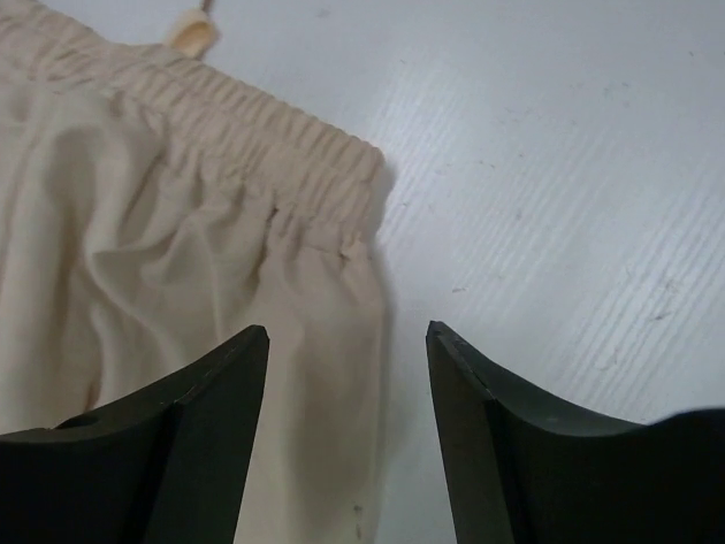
depth to the surface at 268,504	19.6 cm
depth to the surface at 535,373	18.8 cm
depth to the trousers @ 165,248	20.7 cm
depth to the surface at 620,21	17.5 cm
depth to the surface at 463,209	19.1 cm
depth to the surface at 710,364	17.4 cm
depth to the surface at 115,81	22.0 cm
